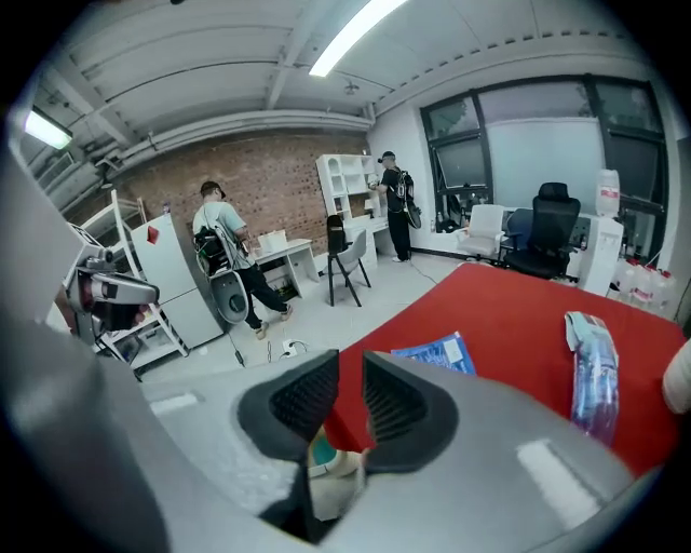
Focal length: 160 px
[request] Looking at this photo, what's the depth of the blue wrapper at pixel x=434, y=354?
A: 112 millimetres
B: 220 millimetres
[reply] B
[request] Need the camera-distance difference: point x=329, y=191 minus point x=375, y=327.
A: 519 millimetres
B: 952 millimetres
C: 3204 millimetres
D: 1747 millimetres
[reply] B
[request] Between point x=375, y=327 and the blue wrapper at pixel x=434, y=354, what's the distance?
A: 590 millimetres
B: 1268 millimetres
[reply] B
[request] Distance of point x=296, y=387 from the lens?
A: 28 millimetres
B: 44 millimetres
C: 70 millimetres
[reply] C
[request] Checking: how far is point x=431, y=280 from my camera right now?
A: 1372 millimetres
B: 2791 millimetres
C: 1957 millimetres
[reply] C
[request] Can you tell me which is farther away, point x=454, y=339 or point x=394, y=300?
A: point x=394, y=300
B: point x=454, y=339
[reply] A
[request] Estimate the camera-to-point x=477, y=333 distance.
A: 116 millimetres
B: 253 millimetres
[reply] B
